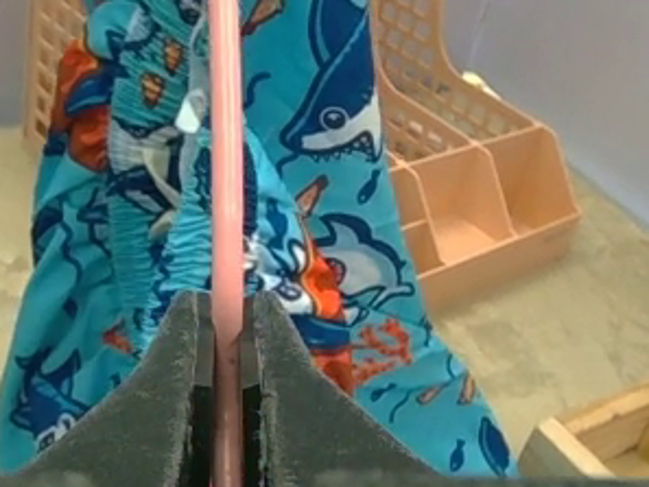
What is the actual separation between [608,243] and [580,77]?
8.22 inches

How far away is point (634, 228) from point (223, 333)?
31.12 inches

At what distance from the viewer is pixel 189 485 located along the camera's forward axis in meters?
0.075

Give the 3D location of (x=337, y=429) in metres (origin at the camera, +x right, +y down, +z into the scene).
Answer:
(0.001, 0.017, 0.091)

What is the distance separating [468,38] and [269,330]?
0.992m

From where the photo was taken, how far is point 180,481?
0.077 metres

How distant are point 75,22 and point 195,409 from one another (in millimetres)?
609

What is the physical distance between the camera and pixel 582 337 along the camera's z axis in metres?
0.714

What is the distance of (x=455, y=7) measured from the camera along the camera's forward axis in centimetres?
103.5

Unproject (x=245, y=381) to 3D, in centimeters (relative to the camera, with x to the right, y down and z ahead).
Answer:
(-0.9, 1.5, 10.5)

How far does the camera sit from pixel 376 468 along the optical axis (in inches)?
3.18

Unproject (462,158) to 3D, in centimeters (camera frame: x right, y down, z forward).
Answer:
(10.1, -6.4, 72.1)

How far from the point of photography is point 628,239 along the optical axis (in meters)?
0.844

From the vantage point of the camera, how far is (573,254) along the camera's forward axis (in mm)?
802

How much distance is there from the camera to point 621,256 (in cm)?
81.4

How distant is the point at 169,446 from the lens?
8.5cm
